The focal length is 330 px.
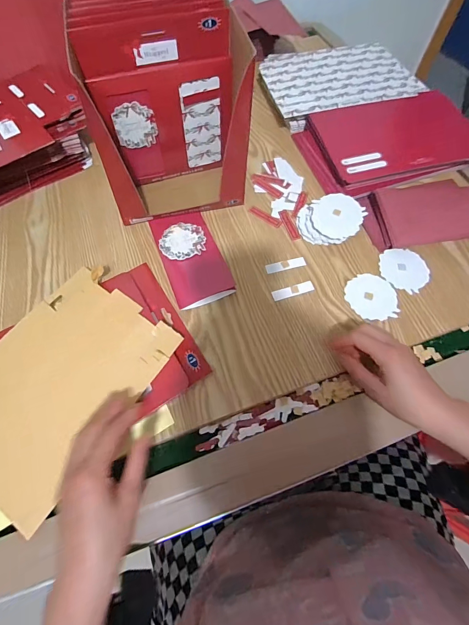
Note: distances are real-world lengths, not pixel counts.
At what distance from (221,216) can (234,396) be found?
274 millimetres

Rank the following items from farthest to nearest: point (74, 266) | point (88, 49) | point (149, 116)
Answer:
point (74, 266) → point (149, 116) → point (88, 49)

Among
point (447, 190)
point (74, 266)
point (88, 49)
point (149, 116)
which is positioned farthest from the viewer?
point (447, 190)

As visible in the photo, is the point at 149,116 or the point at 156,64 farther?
the point at 149,116

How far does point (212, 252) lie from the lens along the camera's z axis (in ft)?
1.533

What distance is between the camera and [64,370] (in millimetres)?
406

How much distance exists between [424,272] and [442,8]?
0.979 meters

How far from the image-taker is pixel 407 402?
0.350 meters

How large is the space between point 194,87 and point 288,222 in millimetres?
236

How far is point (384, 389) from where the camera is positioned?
1.185 ft

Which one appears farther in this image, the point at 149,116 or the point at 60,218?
the point at 60,218

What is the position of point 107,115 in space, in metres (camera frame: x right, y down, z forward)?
(-0.169, -0.264, 0.393)

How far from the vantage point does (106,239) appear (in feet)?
1.600

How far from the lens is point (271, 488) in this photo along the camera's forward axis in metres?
0.628

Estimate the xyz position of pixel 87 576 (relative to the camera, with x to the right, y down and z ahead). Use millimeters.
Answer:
(-107, 185, 263)

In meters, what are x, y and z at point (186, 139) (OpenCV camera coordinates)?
(-0.075, -0.270, 0.470)

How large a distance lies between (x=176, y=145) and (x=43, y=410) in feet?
1.314

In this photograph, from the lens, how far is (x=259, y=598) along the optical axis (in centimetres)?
38.6

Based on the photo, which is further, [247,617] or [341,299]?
[341,299]

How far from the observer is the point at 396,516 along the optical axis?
0.512 meters

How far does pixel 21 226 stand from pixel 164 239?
0.235m

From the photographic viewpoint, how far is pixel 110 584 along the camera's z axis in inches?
10.69

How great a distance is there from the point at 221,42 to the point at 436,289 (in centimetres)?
43.2
